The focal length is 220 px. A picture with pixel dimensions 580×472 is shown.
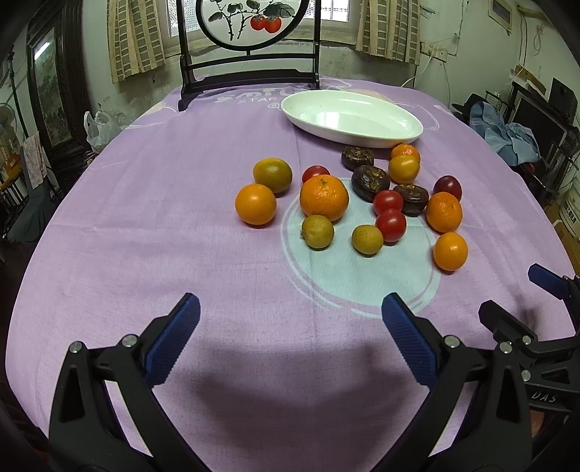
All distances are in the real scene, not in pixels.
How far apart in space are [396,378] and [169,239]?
22.9 cm

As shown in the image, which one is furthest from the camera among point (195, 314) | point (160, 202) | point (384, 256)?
point (160, 202)

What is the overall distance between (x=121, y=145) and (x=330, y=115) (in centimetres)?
41.6

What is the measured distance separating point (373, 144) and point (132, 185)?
34.1cm

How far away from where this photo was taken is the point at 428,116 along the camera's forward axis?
417 millimetres

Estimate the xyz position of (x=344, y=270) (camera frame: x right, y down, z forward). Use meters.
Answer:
(0.045, 0.032, 0.178)

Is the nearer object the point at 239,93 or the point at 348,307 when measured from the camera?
the point at 348,307

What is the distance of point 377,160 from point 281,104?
0.618 feet

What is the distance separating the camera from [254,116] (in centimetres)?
37.0

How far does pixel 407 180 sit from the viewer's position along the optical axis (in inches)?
9.54

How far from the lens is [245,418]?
0.340 feet

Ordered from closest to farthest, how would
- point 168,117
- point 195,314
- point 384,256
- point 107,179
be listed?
point 195,314 → point 384,256 → point 107,179 → point 168,117

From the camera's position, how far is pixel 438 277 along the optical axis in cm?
17.0

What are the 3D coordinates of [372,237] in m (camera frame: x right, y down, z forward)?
(0.068, 0.006, 0.176)

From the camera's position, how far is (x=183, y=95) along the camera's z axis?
0.450 m

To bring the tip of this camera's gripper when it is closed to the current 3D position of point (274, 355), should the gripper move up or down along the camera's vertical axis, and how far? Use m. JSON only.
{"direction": "down", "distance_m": 0.050}

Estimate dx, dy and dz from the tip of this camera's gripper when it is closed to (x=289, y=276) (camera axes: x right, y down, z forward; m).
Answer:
(0.000, 0.001, 0.044)

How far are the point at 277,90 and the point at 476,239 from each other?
20.79 inches

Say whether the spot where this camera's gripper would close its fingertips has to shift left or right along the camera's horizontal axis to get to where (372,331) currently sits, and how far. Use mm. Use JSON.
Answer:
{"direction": "right", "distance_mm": 60}

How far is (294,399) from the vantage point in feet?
0.372

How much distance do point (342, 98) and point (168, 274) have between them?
0.467 meters

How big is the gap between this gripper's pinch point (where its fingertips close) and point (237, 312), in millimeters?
52

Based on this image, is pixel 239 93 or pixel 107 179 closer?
pixel 107 179

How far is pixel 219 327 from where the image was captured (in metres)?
0.146

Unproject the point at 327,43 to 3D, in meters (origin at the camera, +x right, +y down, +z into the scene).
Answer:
(0.194, -0.953, 0.825)

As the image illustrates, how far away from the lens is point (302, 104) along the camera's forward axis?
39.1 cm
